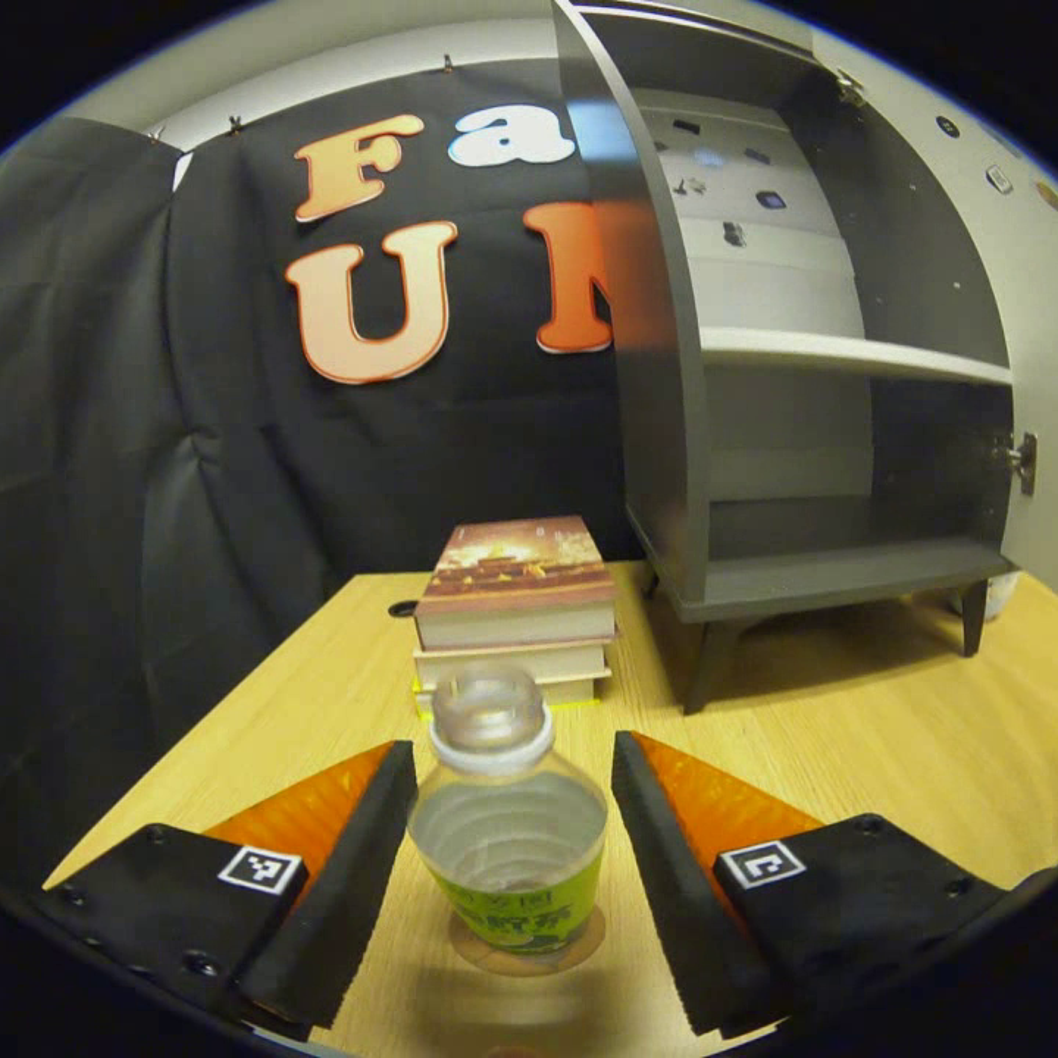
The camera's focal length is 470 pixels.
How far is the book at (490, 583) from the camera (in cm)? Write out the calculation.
True size ~ 17.3 cm
Edge pixels: (424, 589), (610, 575)
Size in pixels = sqrt((610 - 424)**2 + (589 - 575)**2) = 187 px
Distance from the camera = focal length * true size / size in pixels = 470 * 17.3 / 187 = 43.5 cm
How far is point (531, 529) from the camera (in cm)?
57.7
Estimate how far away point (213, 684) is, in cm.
70.4
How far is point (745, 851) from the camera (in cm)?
6.4
